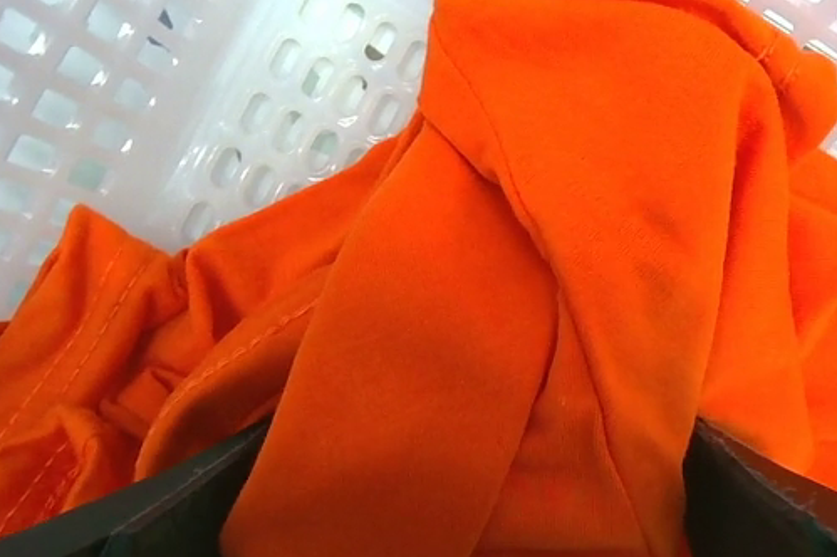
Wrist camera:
Right now, the orange-red shirt near (609, 232) is 62 mm from the gripper tips.
